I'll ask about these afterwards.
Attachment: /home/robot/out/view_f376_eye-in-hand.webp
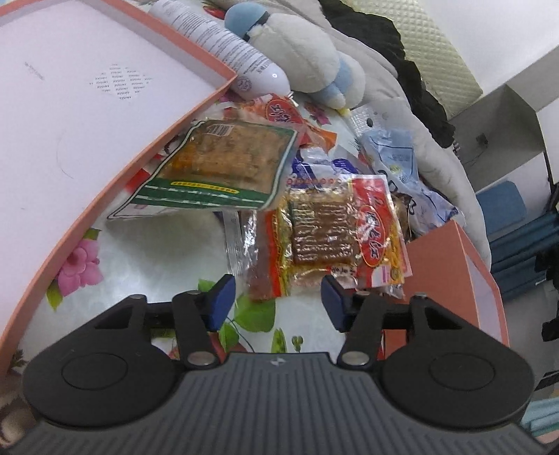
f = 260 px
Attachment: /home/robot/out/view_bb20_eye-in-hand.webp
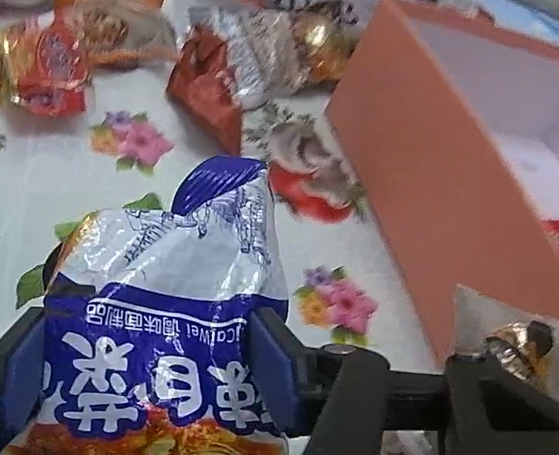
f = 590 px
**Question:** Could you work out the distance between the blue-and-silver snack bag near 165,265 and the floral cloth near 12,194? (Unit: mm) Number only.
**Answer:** 206

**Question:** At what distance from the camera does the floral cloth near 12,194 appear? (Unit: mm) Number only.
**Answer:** 311

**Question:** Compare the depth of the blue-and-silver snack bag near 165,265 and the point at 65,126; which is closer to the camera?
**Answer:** blue-and-silver snack bag near 165,265

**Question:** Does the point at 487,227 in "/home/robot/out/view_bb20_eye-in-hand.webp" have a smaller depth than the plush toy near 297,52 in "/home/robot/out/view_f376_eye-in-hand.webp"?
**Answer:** no

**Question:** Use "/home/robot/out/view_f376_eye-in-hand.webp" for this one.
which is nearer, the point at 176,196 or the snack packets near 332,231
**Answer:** point at 176,196

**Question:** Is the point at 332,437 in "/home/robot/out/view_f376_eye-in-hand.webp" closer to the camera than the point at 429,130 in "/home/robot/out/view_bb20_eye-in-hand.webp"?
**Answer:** yes

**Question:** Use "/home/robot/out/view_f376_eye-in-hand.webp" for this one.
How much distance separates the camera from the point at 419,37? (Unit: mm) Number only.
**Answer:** 1225

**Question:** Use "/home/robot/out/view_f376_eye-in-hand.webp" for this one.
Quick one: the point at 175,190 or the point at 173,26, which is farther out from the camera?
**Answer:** point at 173,26

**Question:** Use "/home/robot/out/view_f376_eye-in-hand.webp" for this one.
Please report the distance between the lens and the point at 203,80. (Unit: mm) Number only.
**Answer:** 259

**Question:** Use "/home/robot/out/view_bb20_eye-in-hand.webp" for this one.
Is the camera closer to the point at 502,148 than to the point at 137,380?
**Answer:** no

